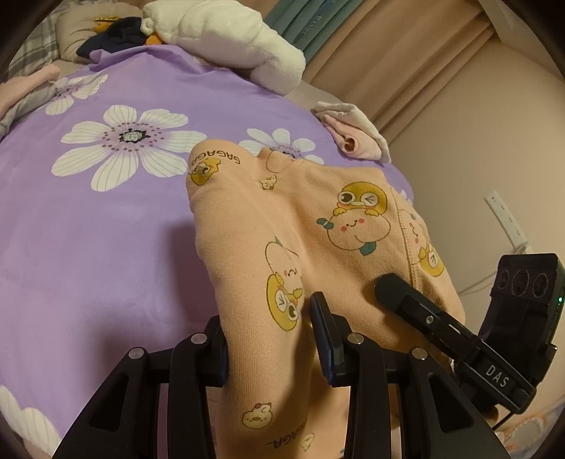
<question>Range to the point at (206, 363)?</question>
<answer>Depth: 2.6 inches.</answer>
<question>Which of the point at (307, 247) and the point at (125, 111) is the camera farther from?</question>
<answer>the point at (125, 111)</answer>
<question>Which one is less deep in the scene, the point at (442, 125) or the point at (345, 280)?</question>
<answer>Pretty sure it's the point at (345, 280).</answer>
